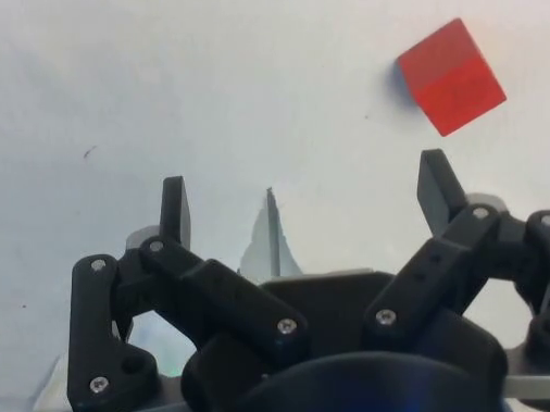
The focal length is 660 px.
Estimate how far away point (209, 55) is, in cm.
48.3
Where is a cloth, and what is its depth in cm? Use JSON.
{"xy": [90, 107], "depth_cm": 51.2}
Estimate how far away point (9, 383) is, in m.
0.78
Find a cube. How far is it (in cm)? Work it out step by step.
Pixel: (450, 77)
Endpoints: (424, 39), (473, 119)
Span in the image = sqrt((473 - 424)^2 + (119 - 39)^2) = 94 px
Real span: about 6.8 cm
Distance = focal length * real span / span in the image = 660 * 6.8 / 94 = 47.7 cm
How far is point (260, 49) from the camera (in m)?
0.48
